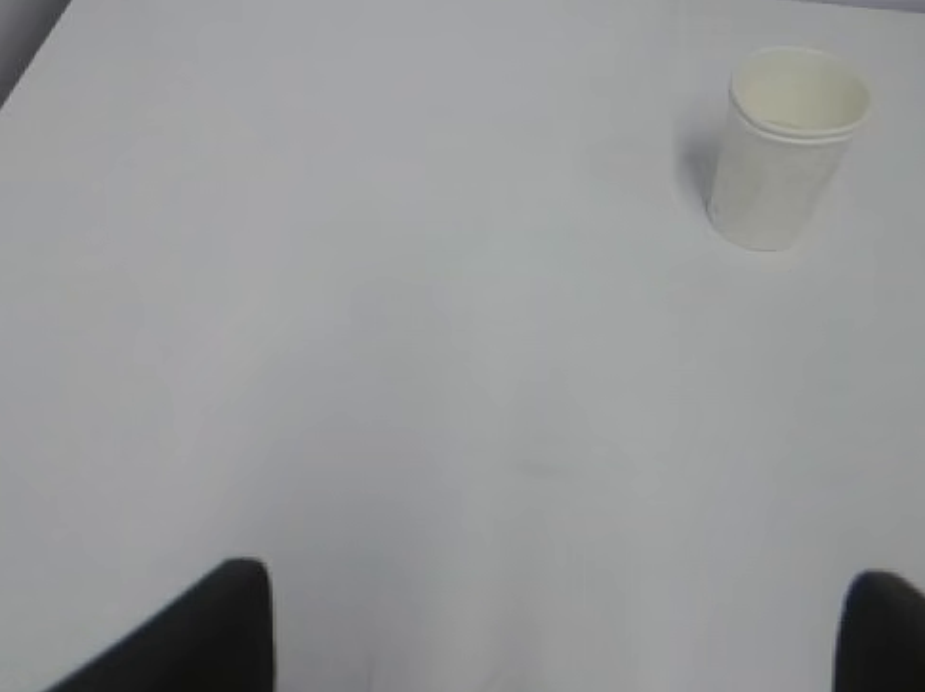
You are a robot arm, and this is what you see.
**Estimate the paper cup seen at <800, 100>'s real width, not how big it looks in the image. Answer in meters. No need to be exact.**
0.06 meters.

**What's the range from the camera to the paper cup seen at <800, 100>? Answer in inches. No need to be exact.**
19 inches.

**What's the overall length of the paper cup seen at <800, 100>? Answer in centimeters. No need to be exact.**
10 centimeters.

